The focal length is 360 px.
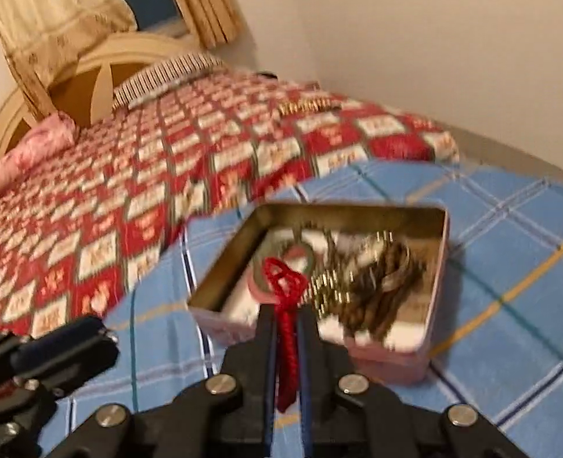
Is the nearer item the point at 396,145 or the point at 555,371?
the point at 555,371

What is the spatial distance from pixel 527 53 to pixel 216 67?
60.20 inches

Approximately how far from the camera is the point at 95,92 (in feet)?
6.119

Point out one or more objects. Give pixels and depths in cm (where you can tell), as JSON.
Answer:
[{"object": "blue plaid cloth", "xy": [554, 294], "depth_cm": 21.3}, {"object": "red knotted cord", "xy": [287, 294]}]

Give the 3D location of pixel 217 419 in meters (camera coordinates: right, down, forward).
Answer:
(-0.014, 0.043, 0.071)

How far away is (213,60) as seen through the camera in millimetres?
1785

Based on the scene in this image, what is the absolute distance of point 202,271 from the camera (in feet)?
1.225

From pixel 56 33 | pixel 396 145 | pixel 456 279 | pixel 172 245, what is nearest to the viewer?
pixel 456 279

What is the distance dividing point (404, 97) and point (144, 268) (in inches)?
65.26

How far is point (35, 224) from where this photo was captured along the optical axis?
2.684 ft

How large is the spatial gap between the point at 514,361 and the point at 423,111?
1.663 meters

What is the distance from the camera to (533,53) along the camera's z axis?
86.8 cm

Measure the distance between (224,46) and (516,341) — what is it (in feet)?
7.730

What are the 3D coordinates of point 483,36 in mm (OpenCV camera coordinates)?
(753, -715, 1028)

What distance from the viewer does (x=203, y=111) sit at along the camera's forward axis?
1064 mm

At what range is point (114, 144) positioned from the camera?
3.830 feet

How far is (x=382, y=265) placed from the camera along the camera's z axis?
273mm

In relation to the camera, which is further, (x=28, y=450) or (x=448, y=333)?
(x=448, y=333)
